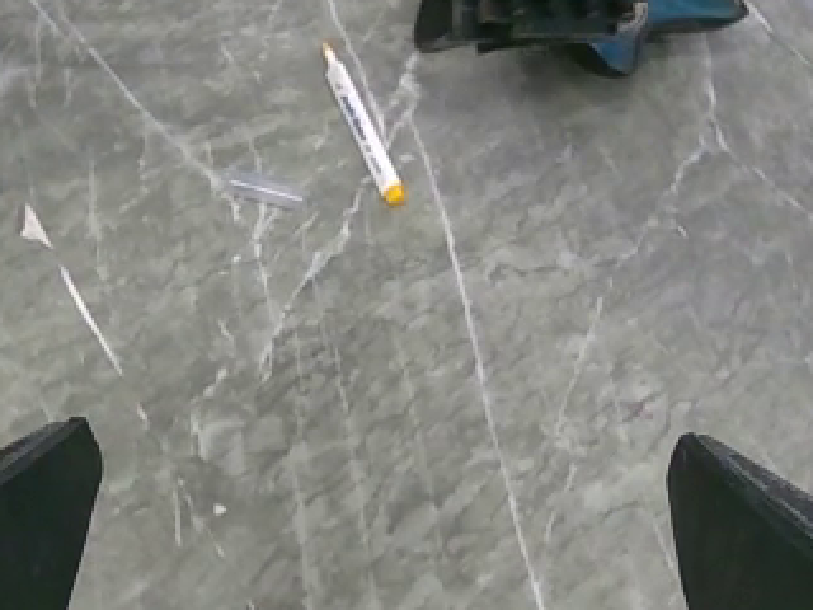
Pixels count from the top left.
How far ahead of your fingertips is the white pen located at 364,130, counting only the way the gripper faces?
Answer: 36.2 centimeters
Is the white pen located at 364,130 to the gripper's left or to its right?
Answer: left
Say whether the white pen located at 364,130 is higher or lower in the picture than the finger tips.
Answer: higher
